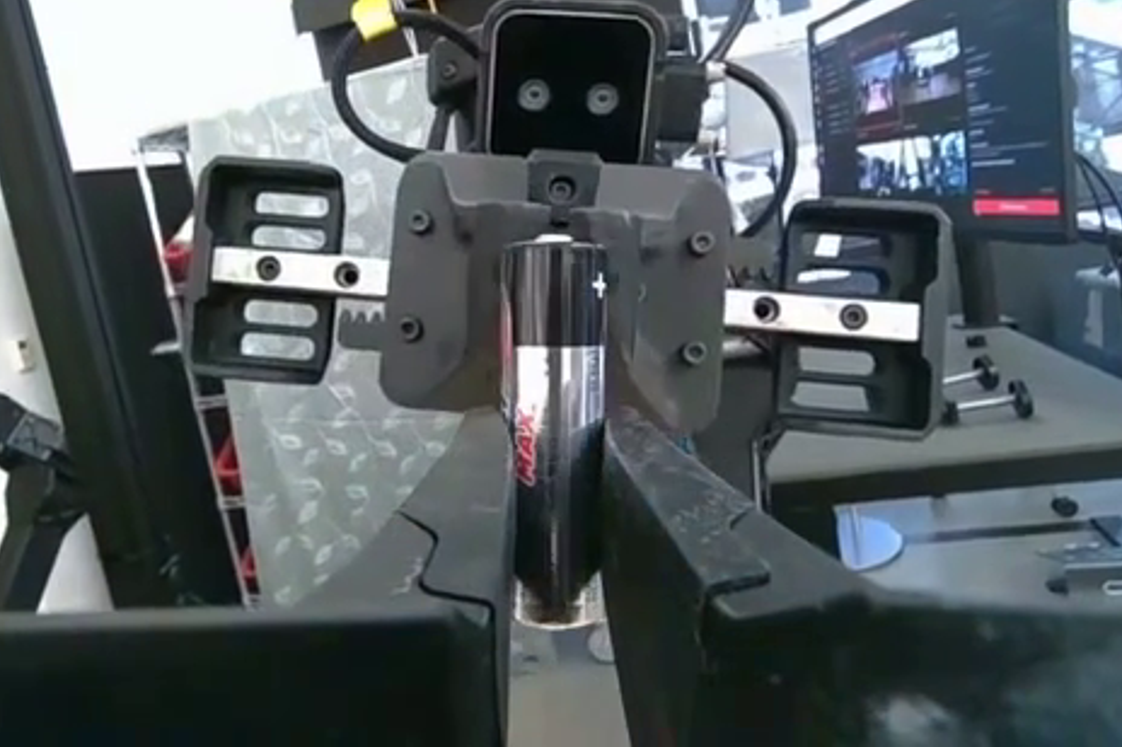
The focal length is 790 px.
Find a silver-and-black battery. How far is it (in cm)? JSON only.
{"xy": [552, 267], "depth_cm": 10.5}
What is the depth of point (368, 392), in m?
2.26
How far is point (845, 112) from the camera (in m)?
1.13
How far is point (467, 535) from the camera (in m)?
0.07
